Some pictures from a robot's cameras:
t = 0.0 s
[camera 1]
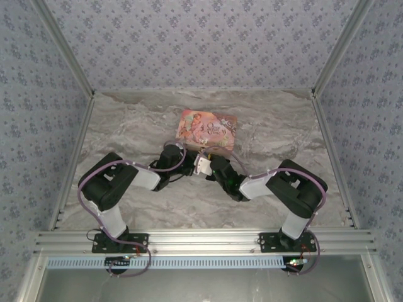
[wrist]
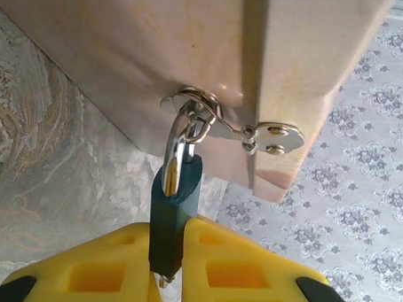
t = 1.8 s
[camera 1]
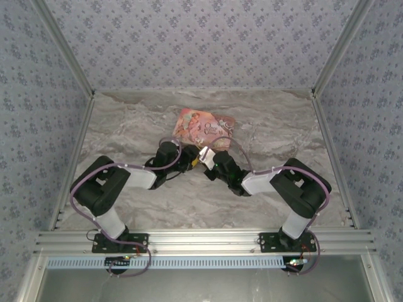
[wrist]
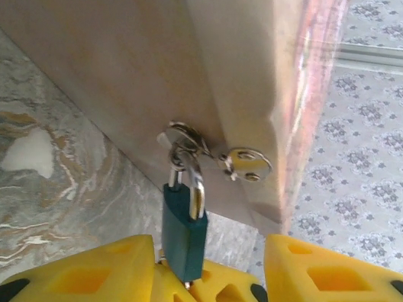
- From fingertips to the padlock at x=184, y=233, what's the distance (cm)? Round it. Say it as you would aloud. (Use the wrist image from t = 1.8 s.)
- one centimetre
